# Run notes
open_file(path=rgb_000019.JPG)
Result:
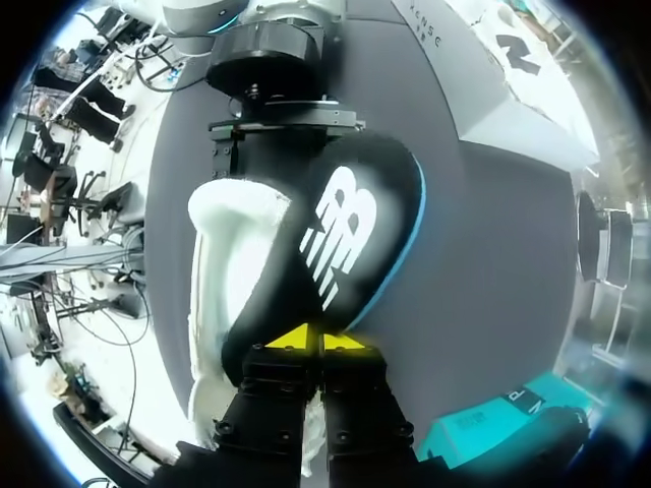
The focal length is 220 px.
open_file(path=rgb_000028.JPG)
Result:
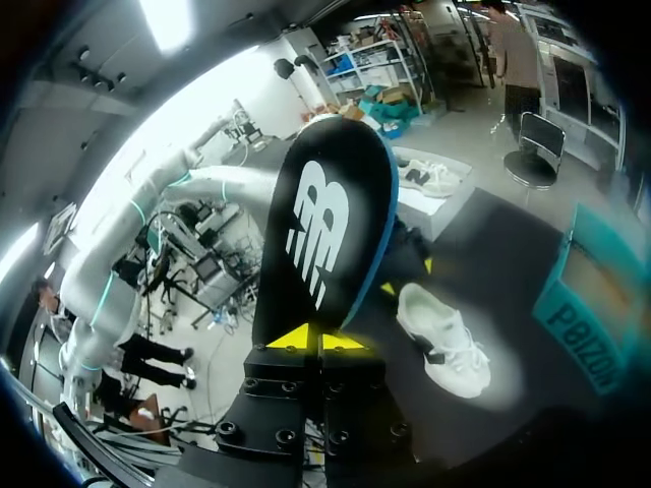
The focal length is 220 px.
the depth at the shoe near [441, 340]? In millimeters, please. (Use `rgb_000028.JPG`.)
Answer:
309
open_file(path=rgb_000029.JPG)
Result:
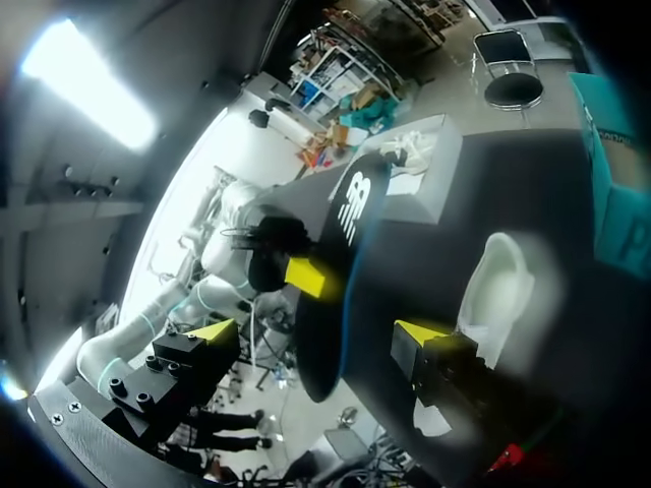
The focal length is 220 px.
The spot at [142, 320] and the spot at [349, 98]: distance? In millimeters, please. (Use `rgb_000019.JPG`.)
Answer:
1097
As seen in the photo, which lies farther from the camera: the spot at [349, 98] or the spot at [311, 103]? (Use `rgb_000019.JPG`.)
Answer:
spot at [349, 98]
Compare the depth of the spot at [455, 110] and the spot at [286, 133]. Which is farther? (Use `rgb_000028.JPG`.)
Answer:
spot at [286, 133]
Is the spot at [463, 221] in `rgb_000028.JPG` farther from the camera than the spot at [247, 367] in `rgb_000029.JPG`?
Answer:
No.
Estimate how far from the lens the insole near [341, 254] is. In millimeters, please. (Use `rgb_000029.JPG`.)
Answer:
173
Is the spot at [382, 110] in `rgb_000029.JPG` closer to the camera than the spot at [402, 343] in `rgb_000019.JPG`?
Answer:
No.
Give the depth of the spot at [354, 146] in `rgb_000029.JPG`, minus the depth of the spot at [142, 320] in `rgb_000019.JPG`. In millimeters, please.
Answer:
2384
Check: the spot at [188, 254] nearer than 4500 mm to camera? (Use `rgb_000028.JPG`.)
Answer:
Yes.
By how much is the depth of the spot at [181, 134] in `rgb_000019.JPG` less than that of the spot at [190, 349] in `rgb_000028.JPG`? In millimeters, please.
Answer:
1614
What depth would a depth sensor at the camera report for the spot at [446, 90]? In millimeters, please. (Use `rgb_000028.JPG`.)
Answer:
2573
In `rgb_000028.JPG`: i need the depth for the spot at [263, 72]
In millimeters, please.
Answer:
3301
